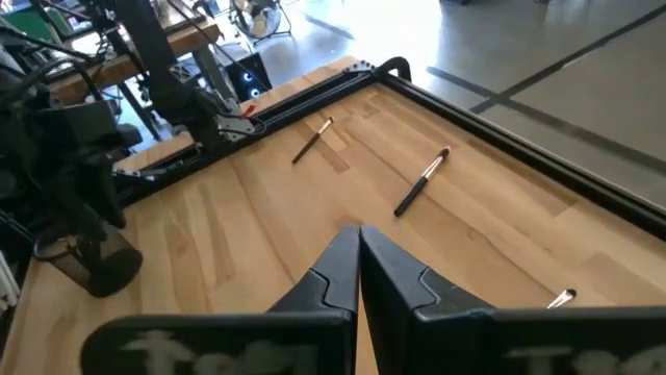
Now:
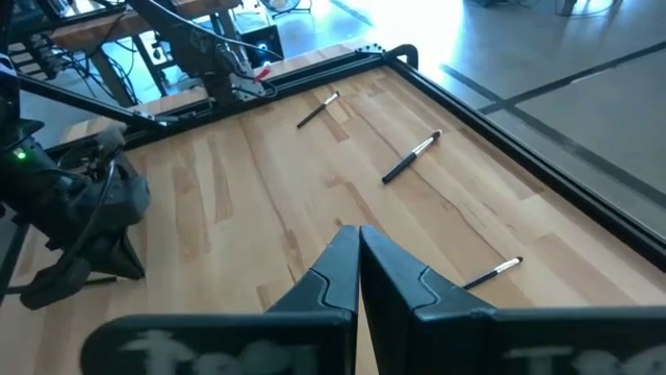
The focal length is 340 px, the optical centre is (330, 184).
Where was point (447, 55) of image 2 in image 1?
[433, 57]
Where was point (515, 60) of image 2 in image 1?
[502, 53]
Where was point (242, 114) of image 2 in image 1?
[233, 155]
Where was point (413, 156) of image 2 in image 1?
[424, 181]
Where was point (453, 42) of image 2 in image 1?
[436, 43]
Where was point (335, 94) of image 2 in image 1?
[328, 120]
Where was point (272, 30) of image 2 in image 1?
[255, 58]
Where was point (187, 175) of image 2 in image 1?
[181, 233]
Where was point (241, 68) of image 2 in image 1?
[226, 105]
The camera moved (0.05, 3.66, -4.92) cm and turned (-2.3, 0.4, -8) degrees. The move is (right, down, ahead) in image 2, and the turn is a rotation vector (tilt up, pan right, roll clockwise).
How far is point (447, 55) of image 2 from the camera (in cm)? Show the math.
Match in image 1: (433, 57)
Lens distortion: small
Corrected for the turn = (433, 57) rotated by (2.3, -0.4, 8) degrees = (450, 57)
Shift in x = 450 - 447 = 3 px, too small to triangulate
Depth ≈ 257.2 cm
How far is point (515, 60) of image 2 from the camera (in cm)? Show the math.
Match in image 1: (502, 53)
Lens distortion: small
Corrected for the turn = (502, 53) rotated by (2.3, -0.4, 8) degrees = (519, 63)
Shift in x = 519 - 515 = 4 px, too small to triangulate
Depth ≈ 239.0 cm
